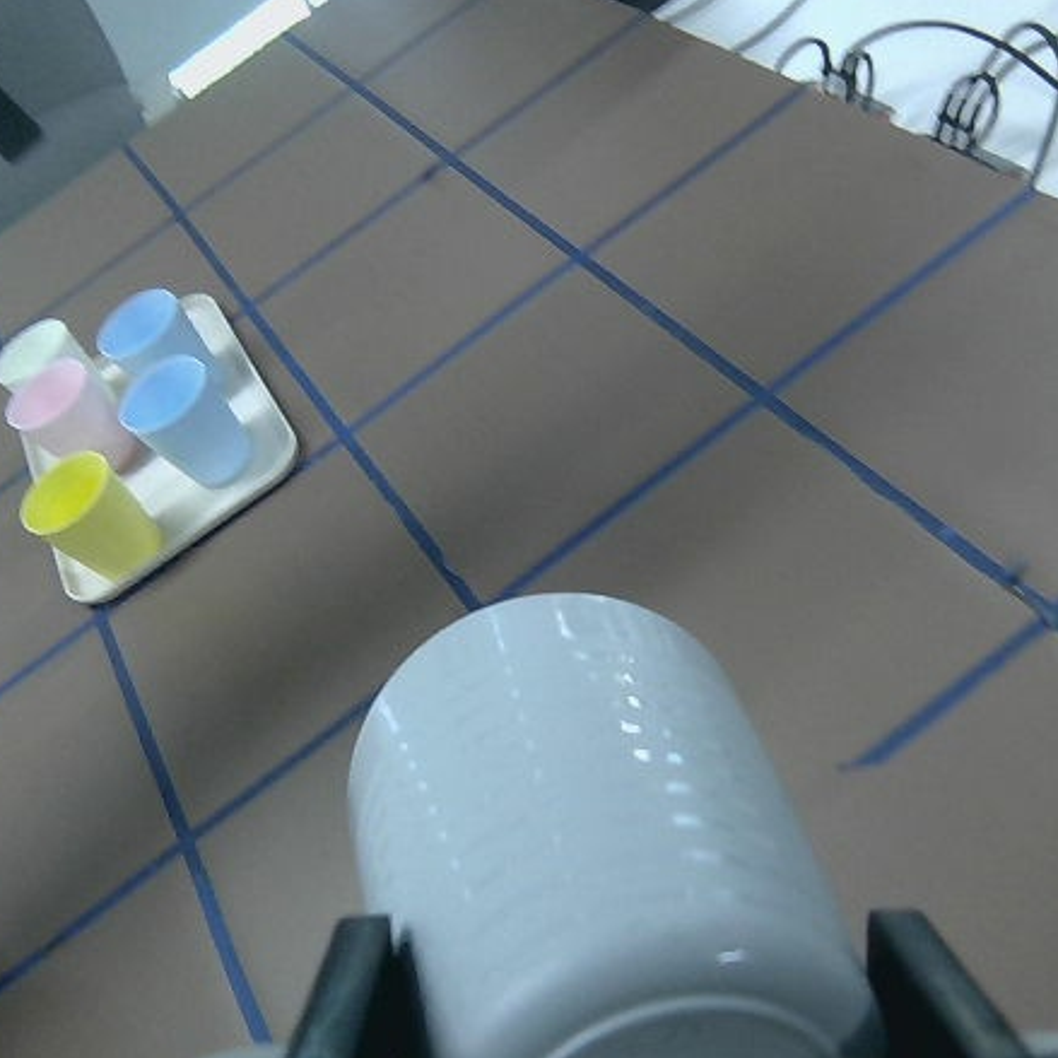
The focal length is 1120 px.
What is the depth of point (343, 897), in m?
0.653
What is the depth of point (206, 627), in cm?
82.6
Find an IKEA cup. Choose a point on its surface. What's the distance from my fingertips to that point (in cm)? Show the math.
Where the fingertips would meet: at (629, 970), depth ≈ 16.0 cm
IKEA cup: at (78, 507), depth ≈ 87.6 cm
Forward = object depth - fingertip depth = 87.6 - 16.0 = 71.6 cm
Right of the fingertips ≈ -37.8 cm
Down from the fingertips ≈ -10.4 cm
Distance = sqrt(forward^2 + right^2 + down^2) = sqrt(71.6^2 + (-37.8)^2 + (-10.4)^2) = 81.6 cm
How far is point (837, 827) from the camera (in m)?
0.569
